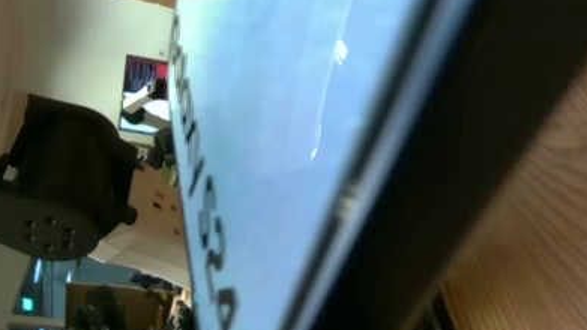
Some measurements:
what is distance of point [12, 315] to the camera 443.4 centimetres
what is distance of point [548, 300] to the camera 39.0 centimetres
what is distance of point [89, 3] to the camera 338.5 centimetres
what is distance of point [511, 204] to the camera 44.4 centimetres
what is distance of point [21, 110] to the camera 27.8 centimetres
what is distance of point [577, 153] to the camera 39.4 centimetres
